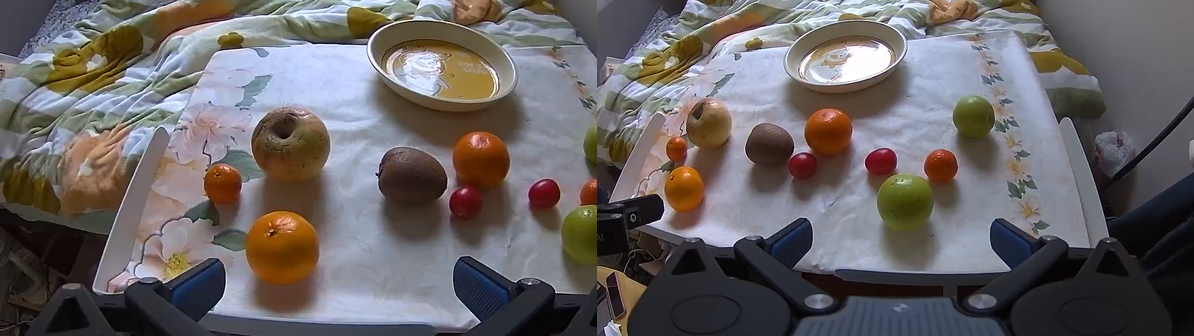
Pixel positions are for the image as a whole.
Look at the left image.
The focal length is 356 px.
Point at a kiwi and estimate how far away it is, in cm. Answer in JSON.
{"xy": [412, 175], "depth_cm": 29.4}
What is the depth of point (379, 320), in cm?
25.1
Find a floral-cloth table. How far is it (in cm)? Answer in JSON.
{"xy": [348, 257], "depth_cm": 28.7}
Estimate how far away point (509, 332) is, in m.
0.068
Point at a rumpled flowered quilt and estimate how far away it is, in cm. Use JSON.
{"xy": [149, 38], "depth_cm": 83.9}
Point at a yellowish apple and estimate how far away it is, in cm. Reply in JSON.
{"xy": [291, 142], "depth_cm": 29.3}
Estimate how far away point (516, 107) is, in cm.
40.1
